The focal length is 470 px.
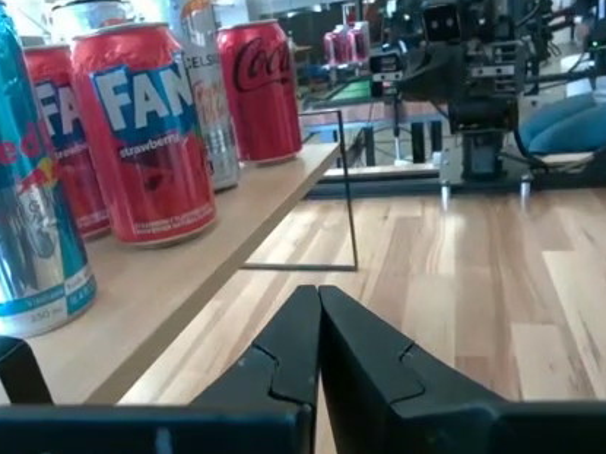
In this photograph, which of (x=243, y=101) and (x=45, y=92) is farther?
(x=243, y=101)

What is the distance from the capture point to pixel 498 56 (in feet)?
1.709

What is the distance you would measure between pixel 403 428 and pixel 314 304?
4.0 cm

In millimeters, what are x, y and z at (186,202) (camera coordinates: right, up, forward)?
(-67, 14, 267)

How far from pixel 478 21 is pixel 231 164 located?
35.0 cm

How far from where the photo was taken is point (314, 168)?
0.413 m

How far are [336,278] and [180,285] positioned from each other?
31.8 centimetres

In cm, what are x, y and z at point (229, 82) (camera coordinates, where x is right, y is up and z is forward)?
(-6.3, 12.3, 40.0)

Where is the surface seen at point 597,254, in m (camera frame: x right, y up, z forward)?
(0.302, -0.028, 0.499)

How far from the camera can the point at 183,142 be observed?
0.853 feet

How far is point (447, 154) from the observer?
2.700 ft

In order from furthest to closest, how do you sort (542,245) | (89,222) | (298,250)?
(298,250) → (542,245) → (89,222)

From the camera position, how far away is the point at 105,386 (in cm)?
16.3

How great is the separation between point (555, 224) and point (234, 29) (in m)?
0.437

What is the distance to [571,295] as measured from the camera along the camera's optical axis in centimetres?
43.8

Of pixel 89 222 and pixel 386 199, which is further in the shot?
pixel 386 199

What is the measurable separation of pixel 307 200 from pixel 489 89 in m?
0.346

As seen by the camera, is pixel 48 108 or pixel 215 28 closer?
pixel 48 108

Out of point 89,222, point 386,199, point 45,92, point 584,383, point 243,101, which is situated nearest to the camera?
point 45,92

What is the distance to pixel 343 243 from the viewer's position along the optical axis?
2.017 ft

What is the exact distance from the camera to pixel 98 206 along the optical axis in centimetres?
29.3

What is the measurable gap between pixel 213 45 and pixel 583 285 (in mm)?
390

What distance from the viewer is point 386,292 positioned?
48.6cm
